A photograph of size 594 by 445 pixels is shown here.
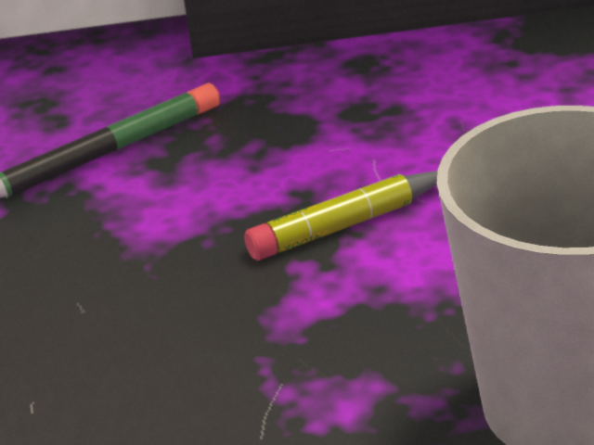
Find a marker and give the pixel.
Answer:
(336, 214)

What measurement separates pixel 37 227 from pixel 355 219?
0.125 meters

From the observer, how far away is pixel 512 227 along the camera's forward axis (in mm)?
461

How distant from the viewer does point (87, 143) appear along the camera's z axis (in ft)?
1.987

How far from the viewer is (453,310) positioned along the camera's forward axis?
1.680 feet

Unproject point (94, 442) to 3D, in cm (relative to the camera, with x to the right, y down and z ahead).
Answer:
(-6.5, 7.1, 47.5)

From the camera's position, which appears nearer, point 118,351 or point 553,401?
point 553,401

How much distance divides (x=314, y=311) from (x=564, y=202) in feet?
0.341

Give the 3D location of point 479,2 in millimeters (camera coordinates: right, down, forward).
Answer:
(83, -100, 672)

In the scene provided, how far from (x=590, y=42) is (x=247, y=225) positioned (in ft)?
0.626

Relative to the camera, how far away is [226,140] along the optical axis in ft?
2.019

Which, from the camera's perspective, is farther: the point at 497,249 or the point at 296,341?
the point at 296,341

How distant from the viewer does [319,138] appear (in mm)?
610

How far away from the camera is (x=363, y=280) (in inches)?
20.88

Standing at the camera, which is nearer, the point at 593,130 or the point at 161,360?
the point at 593,130

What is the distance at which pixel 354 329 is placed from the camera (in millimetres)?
509

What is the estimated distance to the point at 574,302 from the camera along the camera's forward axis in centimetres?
40.0

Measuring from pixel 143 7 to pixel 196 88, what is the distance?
0.228 feet
